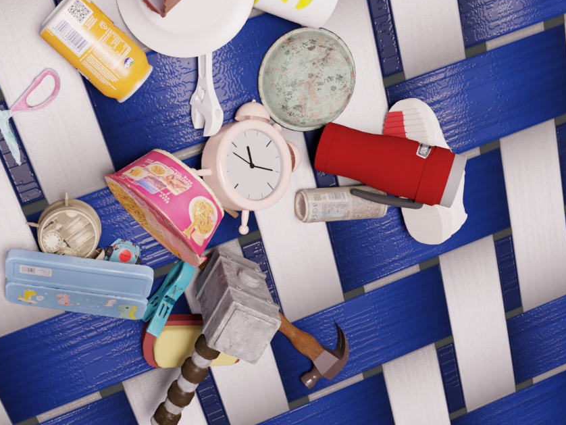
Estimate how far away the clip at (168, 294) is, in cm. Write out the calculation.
Opposite edges: (186, 262), (146, 332)
Real span across the line of sight ≈ 12.4 cm
Span in pixels = √((186 - 146)² + (332 - 262)²) = 81 px
Focal length ≈ 620 px
Distance = focal length × real span / span in pixels = 620 × 12.4 / 81 = 94.9 cm
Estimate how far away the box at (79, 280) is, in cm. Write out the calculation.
Opposite edges: (5, 275), (150, 294)
Real span across the line of sight ≈ 21.0 cm
Span in pixels = √((150 - 5)² + (294 - 275)²) = 146 px
Distance = focal length × real span / span in pixels = 620 × 21.0 / 146 = 89.2 cm
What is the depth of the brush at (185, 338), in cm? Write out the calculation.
Opposite edges: (147, 362), (238, 359)
Real span across the line of sight ≈ 14.6 cm
Span in pixels = √((238 - 147)² + (362 - 359)²) = 91 px
Distance = focal length × real span / span in pixels = 620 × 14.6 / 91 = 99.5 cm
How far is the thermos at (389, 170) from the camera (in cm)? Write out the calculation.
Opposite edges: (318, 143), (460, 183)
Real span across the line of sight ≈ 21.6 cm
Span in pixels = √((460 - 318)² + (183 - 143)²) = 148 px
Distance = focal length × real span / span in pixels = 620 × 21.6 / 148 = 90.5 cm
